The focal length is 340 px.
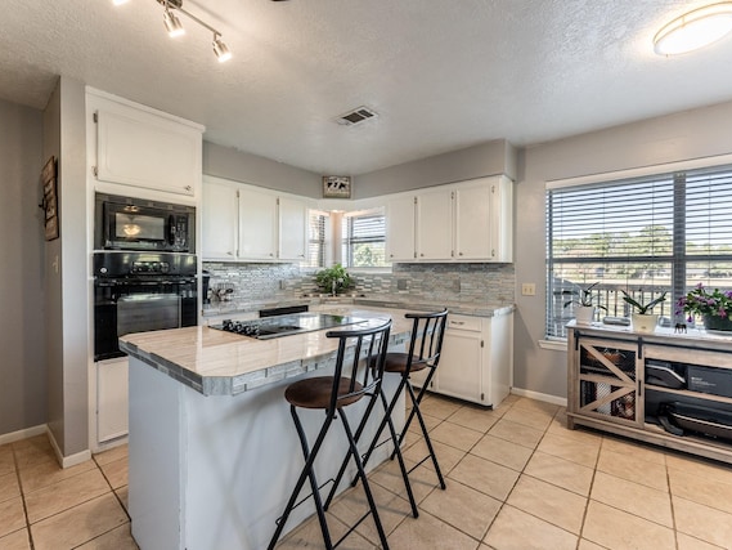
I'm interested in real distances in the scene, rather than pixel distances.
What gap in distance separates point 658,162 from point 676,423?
2.00 meters

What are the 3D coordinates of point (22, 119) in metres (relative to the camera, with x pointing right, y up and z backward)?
(-2.58, 1.17, -2.52)

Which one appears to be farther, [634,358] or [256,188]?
[256,188]

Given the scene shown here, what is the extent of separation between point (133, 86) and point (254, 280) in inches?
84.8

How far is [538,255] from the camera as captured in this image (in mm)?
3419

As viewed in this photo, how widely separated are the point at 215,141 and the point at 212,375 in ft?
9.52

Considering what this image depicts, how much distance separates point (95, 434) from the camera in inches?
91.6

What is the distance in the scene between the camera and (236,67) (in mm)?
2091

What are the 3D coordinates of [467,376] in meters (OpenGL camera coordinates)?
(0.95, -0.95, -3.26)

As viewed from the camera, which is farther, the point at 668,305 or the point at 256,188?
the point at 256,188

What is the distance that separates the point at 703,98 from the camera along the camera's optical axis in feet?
8.38

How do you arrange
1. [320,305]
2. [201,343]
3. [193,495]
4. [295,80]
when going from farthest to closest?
[320,305] > [295,80] > [201,343] > [193,495]

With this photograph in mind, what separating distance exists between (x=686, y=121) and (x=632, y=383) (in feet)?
6.80

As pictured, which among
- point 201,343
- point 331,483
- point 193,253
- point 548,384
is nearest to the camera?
point 201,343

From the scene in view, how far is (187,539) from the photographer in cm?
125

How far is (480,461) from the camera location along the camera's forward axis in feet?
7.68

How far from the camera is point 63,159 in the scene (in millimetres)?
2186

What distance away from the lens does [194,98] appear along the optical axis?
2449 millimetres

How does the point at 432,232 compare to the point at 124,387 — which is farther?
the point at 432,232

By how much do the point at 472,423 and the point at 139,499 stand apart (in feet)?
7.82

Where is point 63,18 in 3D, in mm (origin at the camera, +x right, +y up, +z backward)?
(-1493, 1264, -1660)

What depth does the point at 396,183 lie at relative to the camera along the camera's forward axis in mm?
4104

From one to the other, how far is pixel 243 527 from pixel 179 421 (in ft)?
1.91
